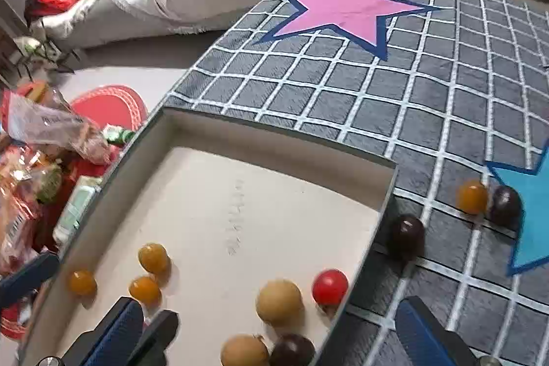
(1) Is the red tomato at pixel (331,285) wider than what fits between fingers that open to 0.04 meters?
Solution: nope
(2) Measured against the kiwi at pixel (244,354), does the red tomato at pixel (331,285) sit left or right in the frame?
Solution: right
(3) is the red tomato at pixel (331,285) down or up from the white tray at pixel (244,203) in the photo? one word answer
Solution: down
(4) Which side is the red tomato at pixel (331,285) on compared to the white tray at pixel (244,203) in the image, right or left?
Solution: right
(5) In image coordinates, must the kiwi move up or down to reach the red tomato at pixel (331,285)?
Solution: up
